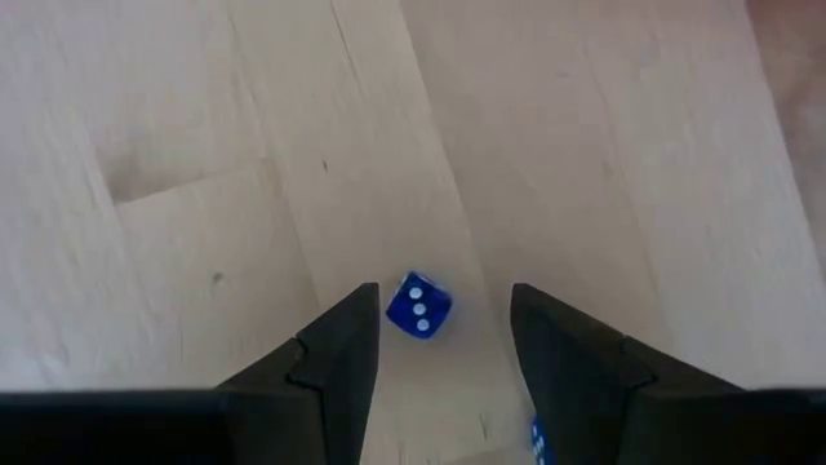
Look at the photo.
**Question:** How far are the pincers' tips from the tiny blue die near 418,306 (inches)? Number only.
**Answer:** 0.3

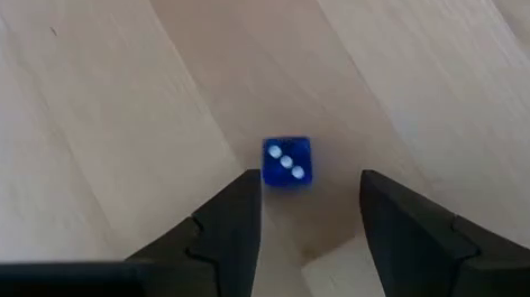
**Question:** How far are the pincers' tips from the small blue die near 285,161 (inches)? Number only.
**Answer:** 0.5

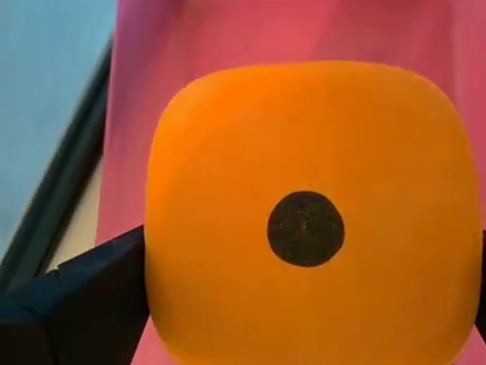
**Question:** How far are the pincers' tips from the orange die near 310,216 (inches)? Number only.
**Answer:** 1.0

